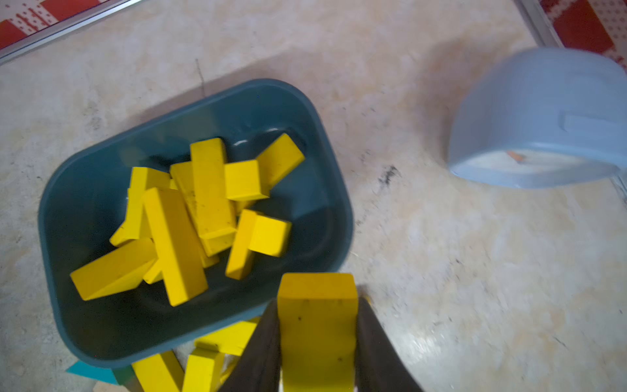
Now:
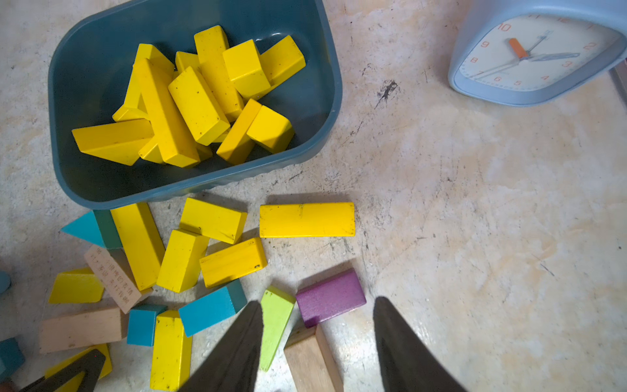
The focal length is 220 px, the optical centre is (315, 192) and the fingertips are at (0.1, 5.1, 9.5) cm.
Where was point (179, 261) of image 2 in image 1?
[200, 387]
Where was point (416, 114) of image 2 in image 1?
[418, 198]
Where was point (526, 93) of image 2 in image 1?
[522, 178]
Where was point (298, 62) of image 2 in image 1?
[297, 160]
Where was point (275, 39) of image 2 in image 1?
[271, 136]
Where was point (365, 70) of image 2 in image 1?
[364, 156]
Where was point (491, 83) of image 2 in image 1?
[487, 168]
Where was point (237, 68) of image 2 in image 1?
[237, 186]
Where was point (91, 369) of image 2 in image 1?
out of view
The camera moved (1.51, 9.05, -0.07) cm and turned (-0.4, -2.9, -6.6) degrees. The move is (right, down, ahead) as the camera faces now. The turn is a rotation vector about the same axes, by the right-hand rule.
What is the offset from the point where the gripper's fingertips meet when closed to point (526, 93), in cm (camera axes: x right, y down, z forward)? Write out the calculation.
In image 1: (522, 178)
Lens distortion: small
With the camera's turn undone = (522, 178) rotated by (0.4, 2.9, 6.6) degrees = (544, 201)
Parallax in y = 201 − 93 = 108 px
Pixels from centre = 201 − 192 = 9 px
Depth = (focal length × move down − pixels from centre × move ahead) / parallax = (220 × 9.05 − 9 × (-0.07)) / 108 = (1991 − (-0.63)) / 108 = 1991.63 / 108 = 18.4 cm
Right of the camera ≈ 17.8 cm
Down from the camera ≈ -7.8 cm
Offset = (right, down, depth) − fingertips = (17.8, -7.8, 18.4) − (0.1, 5.1, 9.5) = (17.7, -12.9, 8.9) cm
Between the fingers? no
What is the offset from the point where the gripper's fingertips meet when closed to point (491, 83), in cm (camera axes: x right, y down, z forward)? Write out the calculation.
In image 1: (487, 168)
Lens distortion: small
With the camera's turn undone = (487, 168) rotated by (0.4, 2.9, 6.6) degrees = (508, 187)
Parallax in y = 187 − 83 = 104 px
Pixels from centre = 187 − 192 = -5 px
Depth = (focal length × move down − pixels from centre × move ahead) / parallax = (220 × 9.05 − (-5) × (-0.07)) / 104 = (1991 − 0.35) / 104 = 1990.65 / 104 = 19.1 cm
Right of the camera ≈ 15.3 cm
Down from the camera ≈ -8.9 cm
Offset = (right, down, depth) − fingertips = (15.3, -8.9, 19.1) − (0.1, 5.1, 9.5) = (15.2, -14.0, 9.6) cm
Between the fingers? no
